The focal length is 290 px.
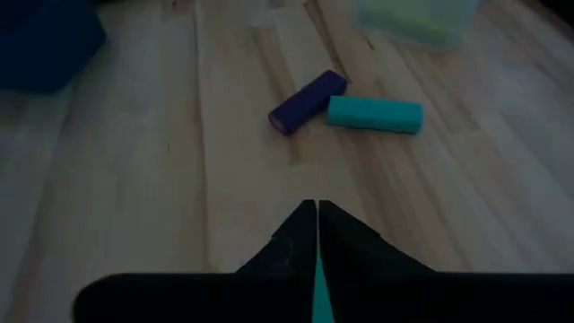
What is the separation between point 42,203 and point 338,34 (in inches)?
12.72

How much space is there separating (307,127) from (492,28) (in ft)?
0.774

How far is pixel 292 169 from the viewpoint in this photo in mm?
232

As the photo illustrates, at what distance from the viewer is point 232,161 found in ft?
0.791

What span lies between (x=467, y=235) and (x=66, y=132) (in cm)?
35.4

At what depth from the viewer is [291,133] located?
0.248m

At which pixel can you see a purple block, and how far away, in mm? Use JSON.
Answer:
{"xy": [308, 101], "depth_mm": 252}

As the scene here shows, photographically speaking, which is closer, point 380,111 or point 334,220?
point 334,220

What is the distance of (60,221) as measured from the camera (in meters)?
0.225

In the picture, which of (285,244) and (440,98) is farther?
(440,98)

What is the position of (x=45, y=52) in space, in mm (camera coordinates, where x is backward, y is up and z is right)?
(-285, 111, -241)

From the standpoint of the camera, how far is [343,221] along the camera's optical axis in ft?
0.277

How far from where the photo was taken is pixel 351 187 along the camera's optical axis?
0.218 meters

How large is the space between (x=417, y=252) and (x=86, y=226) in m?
0.242

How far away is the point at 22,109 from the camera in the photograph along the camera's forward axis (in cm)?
30.2

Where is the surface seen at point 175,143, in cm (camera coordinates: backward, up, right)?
(-25.7, 1.9, -10.1)

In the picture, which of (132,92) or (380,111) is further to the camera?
(132,92)

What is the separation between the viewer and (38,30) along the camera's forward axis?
27.3 centimetres
